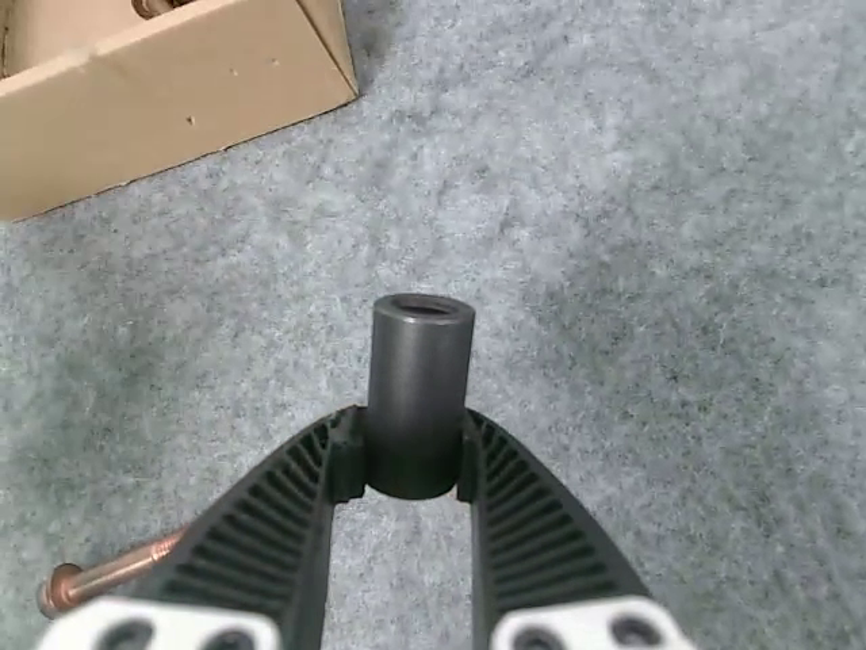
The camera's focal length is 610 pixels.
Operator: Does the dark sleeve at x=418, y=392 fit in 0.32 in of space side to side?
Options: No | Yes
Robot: No
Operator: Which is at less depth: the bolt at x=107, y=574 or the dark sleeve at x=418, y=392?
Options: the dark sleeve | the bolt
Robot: the dark sleeve
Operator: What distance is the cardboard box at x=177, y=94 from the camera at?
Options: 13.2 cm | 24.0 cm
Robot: 24.0 cm
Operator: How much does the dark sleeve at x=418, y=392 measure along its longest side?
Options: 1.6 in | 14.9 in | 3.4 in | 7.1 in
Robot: 1.6 in
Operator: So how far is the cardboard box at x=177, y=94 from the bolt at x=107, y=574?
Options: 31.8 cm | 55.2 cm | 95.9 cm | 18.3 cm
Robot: 18.3 cm
